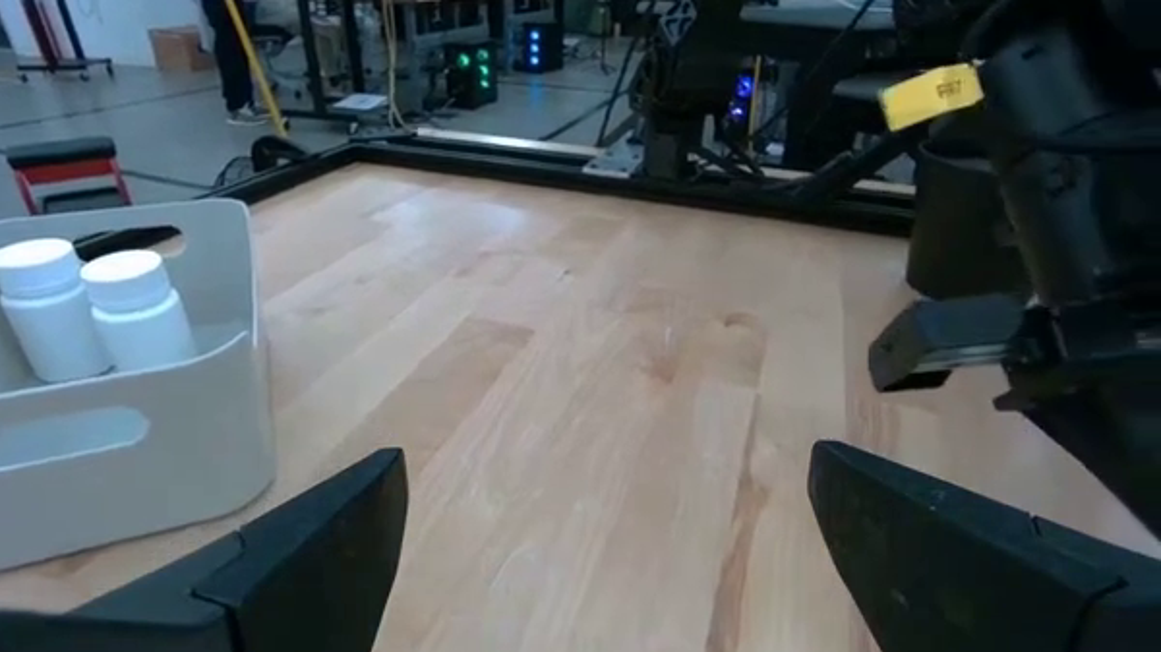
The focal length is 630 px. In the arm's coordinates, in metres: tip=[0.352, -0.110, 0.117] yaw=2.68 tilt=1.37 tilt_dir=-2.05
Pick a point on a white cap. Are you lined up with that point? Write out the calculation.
White cap: at (35, 264)
Going straight down, the gripper lands: below the picture
Gap right in the picture ≈ -0.265 m
Gap up in the picture ≈ 0.207 m
Picture right, in the arm's axes = (cos(yaw), sin(yaw)) = (cos(2.68), sin(2.68)) = (-0.895, 0.445)
Picture up, in the arm's axes = (-sin(yaw), cos(yaw)) = (-0.445, -0.895)
Move = gap right × picture right + gap up × picture up = -0.265 × (-0.895, 0.445) + 0.207 × (-0.445, -0.895) = (0.145, -0.303) m
New position = tip + move = (0.352, -0.110) + (0.145, -0.303) = (0.497, -0.413) m
Distance to move = √(0.145² + (-0.303)²) = 0.336 m
Lined up (within 0.02 m)? 0.336 ≥ 0.02, so no
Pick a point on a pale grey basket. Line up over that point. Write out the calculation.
Pale grey basket: at (88, 463)
Going straight down, the gripper lands: below the picture
Gap right in the picture ≈ -0.175 m
Gap up in the picture ≈ 0.091 m
Picture right, in the arm's axes = (cos(yaw), sin(yaw)) = (cos(2.68), sin(2.68)) = (-0.895, 0.445)
Picture up, in the arm's axes = (-sin(yaw), cos(yaw)) = (-0.445, -0.895)
Move = gap right × picture right + gap up × picture up = -0.175 × (-0.895, 0.445) + 0.091 × (-0.445, -0.895) = (0.116, -0.159) m
New position = tip + move = (0.352, -0.110) + (0.116, -0.159) = (0.468, -0.269) m
Distance to move = √(0.116² + (-0.159)²) = 0.197 m
Already lined up (within 0.02 m)? 0.197 ≥ 0.02, so no
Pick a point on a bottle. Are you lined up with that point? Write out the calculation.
Bottle: at (140, 316)
Going straight down, the gripper lands: below the picture
Gap right in the picture ≈ -0.215 m
Gap up in the picture ≈ 0.200 m
Picture right, in the arm's axes = (cos(yaw), sin(yaw)) = (cos(2.68), sin(2.68)) = (-0.895, 0.445)
Picture up, in the arm's axes = (-sin(yaw), cos(yaw)) = (-0.445, -0.895)
Move = gap right × picture right + gap up × picture up = -0.215 × (-0.895, 0.445) + 0.200 × (-0.445, -0.895) = (0.103, -0.275) m
New position = tip + move = (0.352, -0.110) + (0.103, -0.275) = (0.455, -0.385) m
Distance to move = √(0.103² + (-0.275)²) = 0.294 m
Lined up (within 0.02 m)? 0.294 ≥ 0.02, so no
